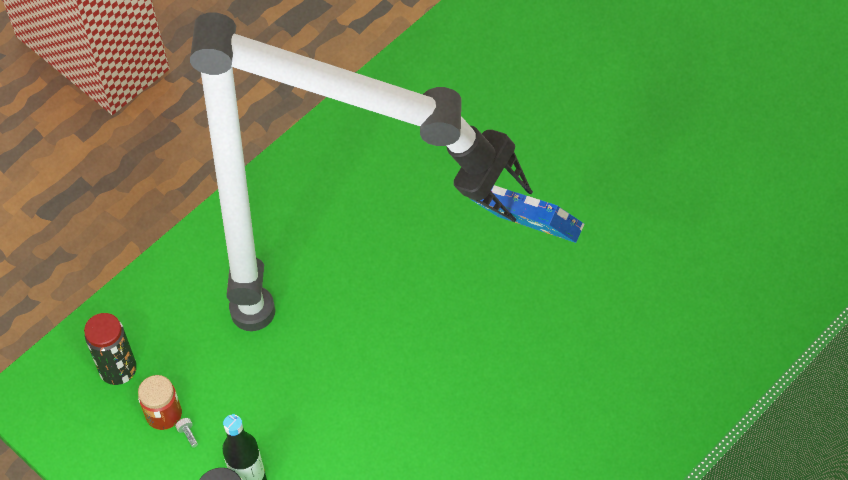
[request] Where along the depth axis is the jar seen at (110, 348), counting from the camera?
[reply] Approximately 10.5 ft.
[request] Which would the camera see as farther away: the bottle seen at (242, 451) or pixel (172, 217)?
[reply] Pixel (172, 217), by depth.
[request] Please estimate how far pixel (425, 24) lies from pixel (245, 470).
[reply] It's about 3.6 ft.
